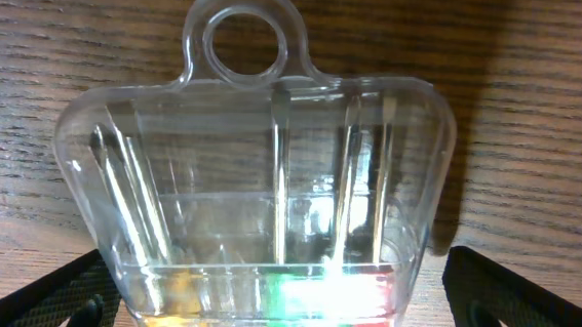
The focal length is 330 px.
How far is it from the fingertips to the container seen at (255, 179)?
Approx. 29 millimetres.
